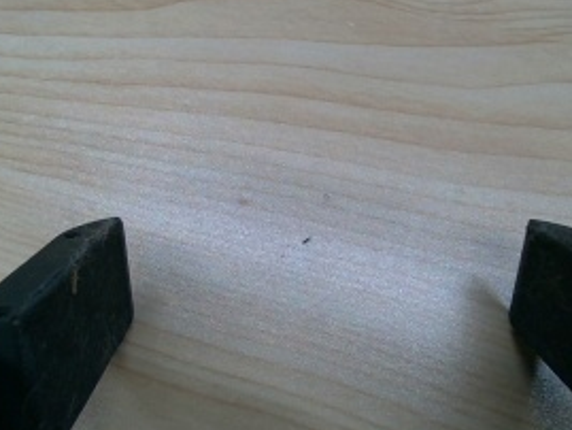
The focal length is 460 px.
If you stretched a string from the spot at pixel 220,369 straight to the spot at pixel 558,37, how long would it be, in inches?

roughly 5.4 in

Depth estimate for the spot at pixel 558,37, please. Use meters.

roughly 0.140 m

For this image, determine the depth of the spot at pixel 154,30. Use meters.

roughly 0.140 m

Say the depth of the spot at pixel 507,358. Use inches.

roughly 3.8 in

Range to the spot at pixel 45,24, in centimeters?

roughly 14.1 cm

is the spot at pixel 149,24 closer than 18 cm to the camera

yep

